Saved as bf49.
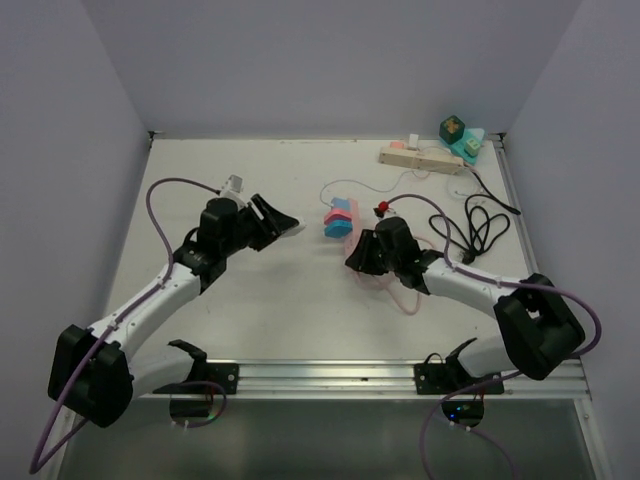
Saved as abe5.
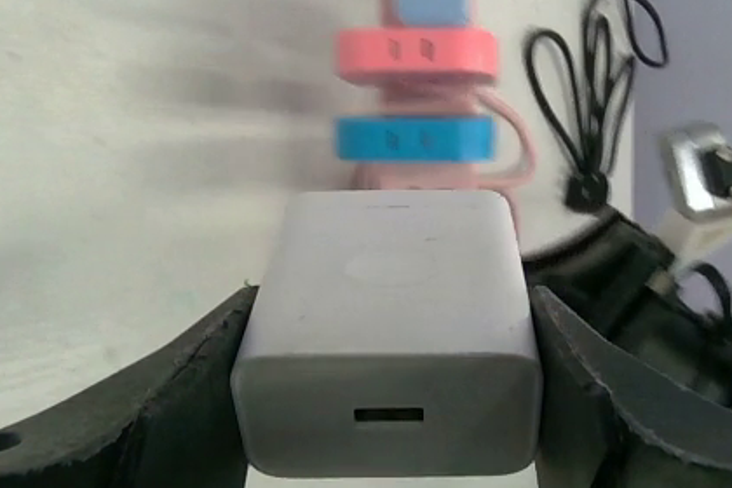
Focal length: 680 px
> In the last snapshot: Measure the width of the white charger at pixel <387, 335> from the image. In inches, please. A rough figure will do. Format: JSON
{"result_in": 2}
